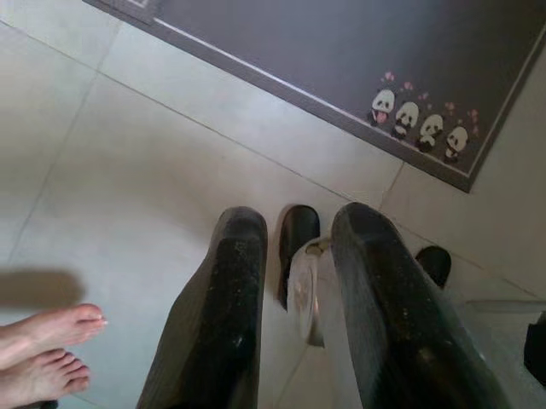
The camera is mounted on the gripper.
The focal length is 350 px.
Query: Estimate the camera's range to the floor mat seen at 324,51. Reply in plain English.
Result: The distance between the lens and the floor mat seen at 324,51 is 574 mm.
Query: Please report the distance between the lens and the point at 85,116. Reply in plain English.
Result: Seen from the camera, the point at 85,116 lies at a depth of 593 mm.
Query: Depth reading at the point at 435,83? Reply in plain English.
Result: The camera sees the point at 435,83 at a depth of 574 mm.
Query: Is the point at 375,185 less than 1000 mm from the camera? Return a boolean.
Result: true
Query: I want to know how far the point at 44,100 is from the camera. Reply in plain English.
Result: The point at 44,100 is at a depth of 590 mm.
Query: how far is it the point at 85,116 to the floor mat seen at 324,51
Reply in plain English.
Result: In the real scene, the point at 85,116 and the floor mat seen at 324,51 are separated by 419 mm, point to point.
